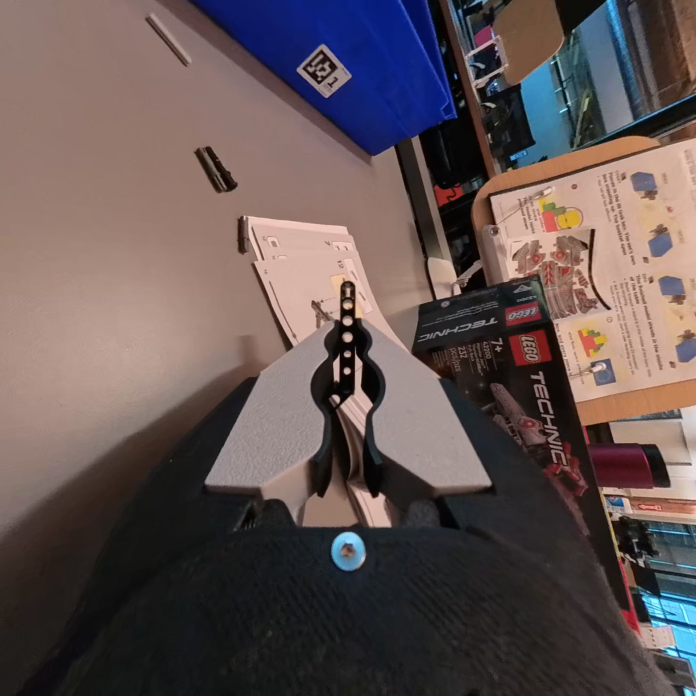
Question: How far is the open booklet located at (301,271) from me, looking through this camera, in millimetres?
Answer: It's about 216 millimetres away.

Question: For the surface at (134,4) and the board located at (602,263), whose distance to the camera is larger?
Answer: That would be the board located at (602,263).

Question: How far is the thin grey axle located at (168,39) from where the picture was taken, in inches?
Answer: Maybe 6.4 inches.

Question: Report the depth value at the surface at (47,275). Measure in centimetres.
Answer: Roughly 10.5 centimetres.

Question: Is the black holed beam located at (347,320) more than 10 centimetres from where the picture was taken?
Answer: yes

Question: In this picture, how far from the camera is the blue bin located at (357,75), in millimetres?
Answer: That's 254 millimetres.

